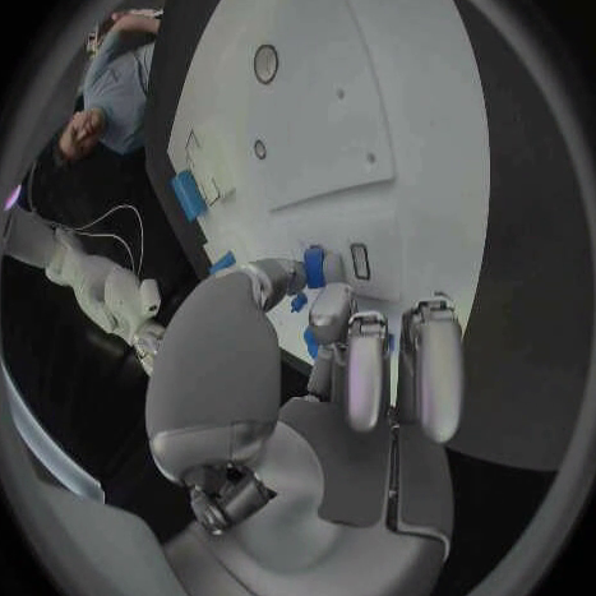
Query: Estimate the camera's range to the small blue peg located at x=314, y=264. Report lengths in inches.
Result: About 4.9 inches.
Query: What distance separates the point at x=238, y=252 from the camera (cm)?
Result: About 22.4 centimeters.
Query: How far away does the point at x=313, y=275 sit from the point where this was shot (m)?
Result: About 0.126 meters.
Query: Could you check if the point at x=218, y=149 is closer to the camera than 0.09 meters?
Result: No.
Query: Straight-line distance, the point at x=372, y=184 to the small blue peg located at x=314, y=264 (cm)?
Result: About 5.9 centimeters.
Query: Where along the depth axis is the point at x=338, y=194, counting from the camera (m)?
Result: About 0.103 meters.
